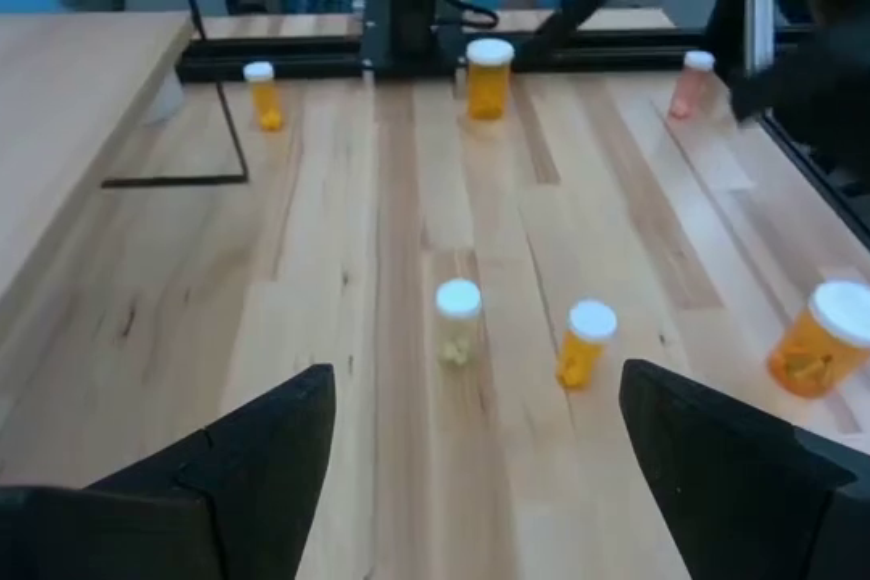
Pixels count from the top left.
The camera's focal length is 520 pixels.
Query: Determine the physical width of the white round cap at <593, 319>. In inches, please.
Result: 1.0 inches
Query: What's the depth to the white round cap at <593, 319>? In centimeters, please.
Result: 29.6 centimeters
